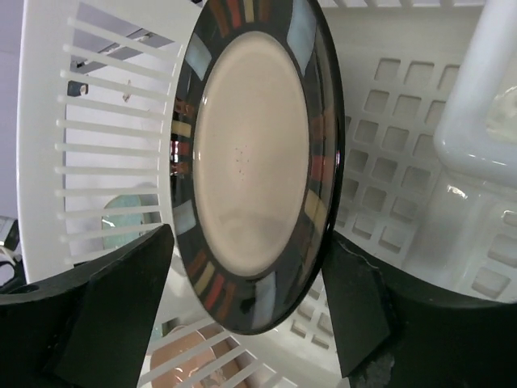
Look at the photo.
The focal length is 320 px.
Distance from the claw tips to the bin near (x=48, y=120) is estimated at 23.9 centimeters.
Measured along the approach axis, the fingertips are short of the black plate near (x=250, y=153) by 5.5 centimeters.
